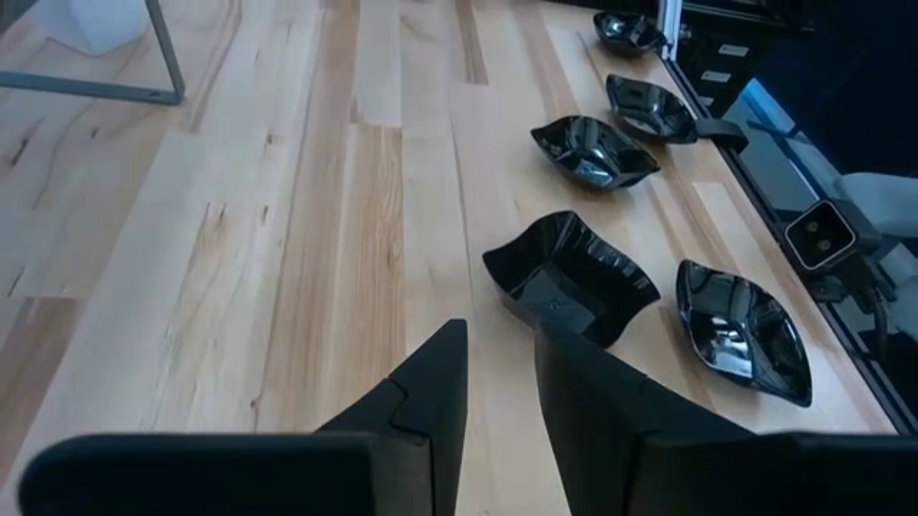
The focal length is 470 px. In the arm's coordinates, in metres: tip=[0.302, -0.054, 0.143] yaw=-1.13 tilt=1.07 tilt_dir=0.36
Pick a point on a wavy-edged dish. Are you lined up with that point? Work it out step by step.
Wavy-edged dish: pixel (571, 280)
Spot straight below the gripper: (442, 505)
Error right in the image ≈ 0.084 m
Error up in the image ≈ 0.141 m
Image right, in the arm's axes = (cos(yaw), sin(yaw)) = (cos(-1.13), sin(-1.13)) = (0.427, -0.904)
Image up, in the arm's axes = (-sin(yaw), cos(yaw)) = (0.904, 0.427)
Move = error right × image right + error up × image up = 0.084 × (0.427, -0.904) + 0.141 × (0.904, 0.427) = (0.163, -0.016) m
Target = tip + move = (0.302, -0.054) + (0.163, -0.016) = (0.465, -0.070) m
Distance to move = √(0.163² + (-0.016)²) = 0.164 m
Lined up (within 0.02 m)? 0.164 ≥ 0.02, so no
